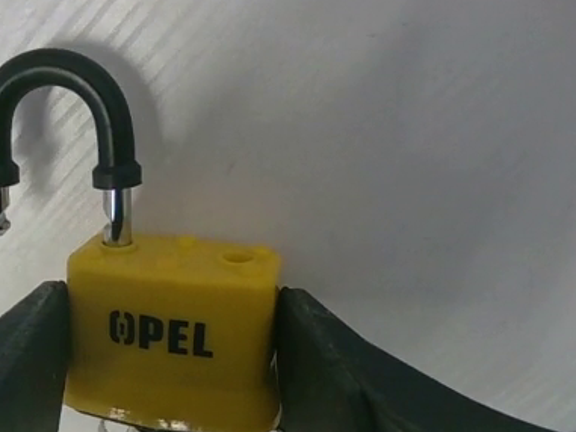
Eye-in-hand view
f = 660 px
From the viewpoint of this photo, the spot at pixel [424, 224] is 6.1 in away.
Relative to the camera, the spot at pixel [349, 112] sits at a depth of 5.8 in.
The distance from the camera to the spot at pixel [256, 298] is 5.0 in.
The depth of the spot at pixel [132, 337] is 5.1 in.
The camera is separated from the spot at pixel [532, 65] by 5.7 in.
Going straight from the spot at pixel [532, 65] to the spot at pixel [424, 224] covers 1.6 in.
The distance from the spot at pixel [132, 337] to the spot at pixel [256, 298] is 1.0 in.
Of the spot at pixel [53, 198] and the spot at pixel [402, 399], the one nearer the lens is the spot at pixel [402, 399].
